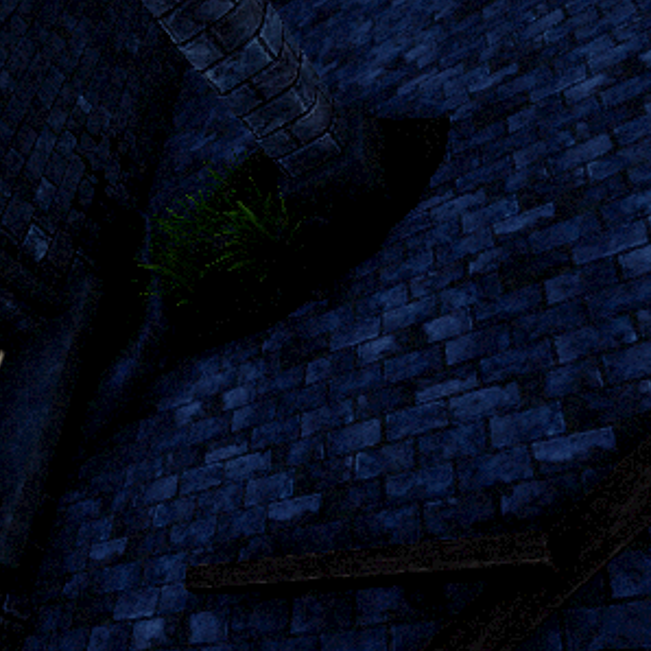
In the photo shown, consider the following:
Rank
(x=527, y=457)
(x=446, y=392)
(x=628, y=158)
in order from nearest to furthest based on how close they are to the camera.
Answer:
(x=527, y=457), (x=446, y=392), (x=628, y=158)

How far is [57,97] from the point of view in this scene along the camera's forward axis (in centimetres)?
663

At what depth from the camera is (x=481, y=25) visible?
5691mm

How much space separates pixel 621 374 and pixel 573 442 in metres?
0.39

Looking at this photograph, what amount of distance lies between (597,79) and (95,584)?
14.8ft

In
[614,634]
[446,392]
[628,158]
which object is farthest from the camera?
[628,158]

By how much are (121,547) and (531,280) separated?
9.93 feet

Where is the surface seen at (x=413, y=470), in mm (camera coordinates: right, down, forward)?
(427, 742, 3629)

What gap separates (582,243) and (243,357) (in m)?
2.28

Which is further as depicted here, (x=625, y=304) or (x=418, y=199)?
(x=418, y=199)

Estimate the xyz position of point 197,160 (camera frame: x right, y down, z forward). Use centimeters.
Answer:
(-137, -173, 723)

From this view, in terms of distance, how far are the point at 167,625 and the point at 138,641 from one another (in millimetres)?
218

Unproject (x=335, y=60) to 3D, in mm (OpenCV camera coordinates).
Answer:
(53, -2542, 6774)

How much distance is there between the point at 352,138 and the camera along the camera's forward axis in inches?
189

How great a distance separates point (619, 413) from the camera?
325 centimetres

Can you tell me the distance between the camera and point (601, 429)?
3.25 m

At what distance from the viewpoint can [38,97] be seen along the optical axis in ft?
20.9

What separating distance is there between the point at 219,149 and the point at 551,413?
15.7ft

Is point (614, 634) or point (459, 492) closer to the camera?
point (614, 634)

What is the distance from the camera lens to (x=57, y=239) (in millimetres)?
5912

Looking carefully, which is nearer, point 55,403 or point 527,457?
point 527,457

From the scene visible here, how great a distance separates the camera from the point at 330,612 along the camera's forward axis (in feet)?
11.2

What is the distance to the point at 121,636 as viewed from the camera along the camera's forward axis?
13.2ft
